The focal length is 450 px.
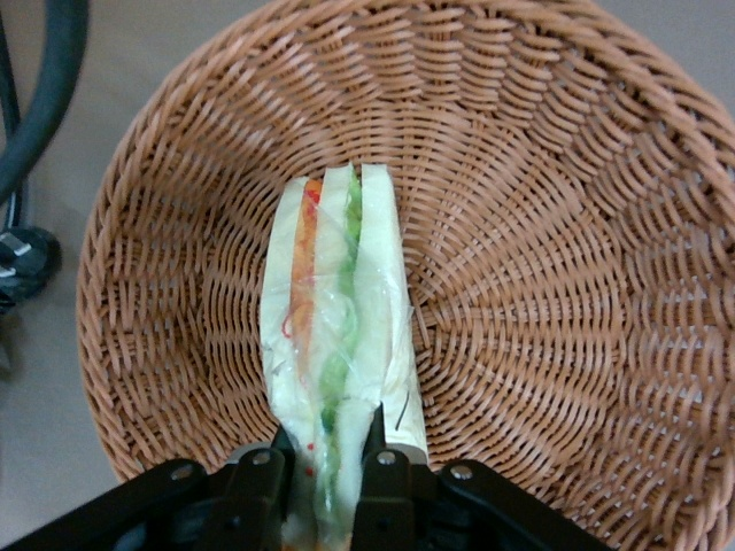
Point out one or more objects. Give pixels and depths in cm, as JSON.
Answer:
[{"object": "reddish-brown wicker basket", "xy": [539, 230], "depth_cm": 20.7}, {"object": "sandwich", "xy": [340, 299], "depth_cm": 14.7}]

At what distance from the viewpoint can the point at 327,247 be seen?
6.15 inches

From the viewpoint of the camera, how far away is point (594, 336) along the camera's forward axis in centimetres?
20.6

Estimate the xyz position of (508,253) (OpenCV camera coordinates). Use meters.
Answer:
(0.065, -0.014, 0.211)

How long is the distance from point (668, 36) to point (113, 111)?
0.958 ft

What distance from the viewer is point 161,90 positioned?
0.630 feet

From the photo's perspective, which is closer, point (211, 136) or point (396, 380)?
point (396, 380)

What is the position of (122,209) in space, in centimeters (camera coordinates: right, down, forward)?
(-11.5, -3.3, 20.4)

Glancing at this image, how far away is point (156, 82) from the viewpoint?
0.252m

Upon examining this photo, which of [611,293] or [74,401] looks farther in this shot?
[74,401]

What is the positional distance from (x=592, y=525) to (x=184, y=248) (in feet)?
0.771

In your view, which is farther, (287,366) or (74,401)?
(74,401)

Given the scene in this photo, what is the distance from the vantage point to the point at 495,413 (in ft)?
0.717

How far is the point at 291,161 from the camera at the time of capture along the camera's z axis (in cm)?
22.6

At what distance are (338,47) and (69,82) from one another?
179mm

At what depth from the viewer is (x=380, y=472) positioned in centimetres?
11.1

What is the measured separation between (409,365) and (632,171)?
123mm

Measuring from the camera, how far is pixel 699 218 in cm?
16.5
